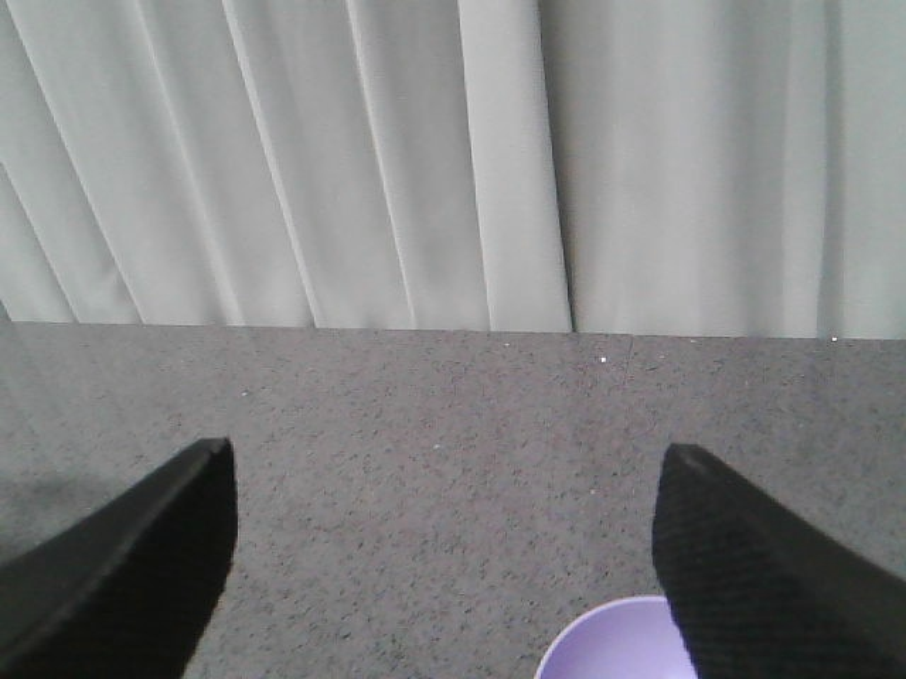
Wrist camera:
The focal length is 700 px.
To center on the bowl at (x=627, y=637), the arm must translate right.
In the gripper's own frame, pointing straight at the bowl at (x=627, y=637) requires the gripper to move down.
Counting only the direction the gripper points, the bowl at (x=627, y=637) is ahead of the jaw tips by 8.0 in.
